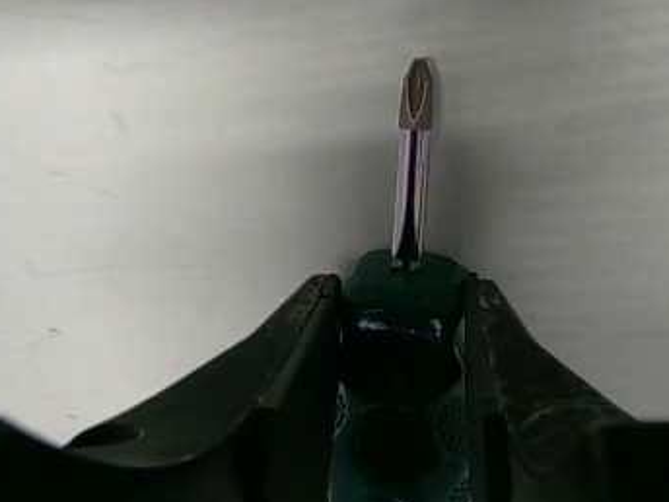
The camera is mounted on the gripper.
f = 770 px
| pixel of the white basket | Not visible |
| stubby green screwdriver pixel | (x=397, y=417) |
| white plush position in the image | No white plush in this image |
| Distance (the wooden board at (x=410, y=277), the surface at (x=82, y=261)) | No wooden board in this image |
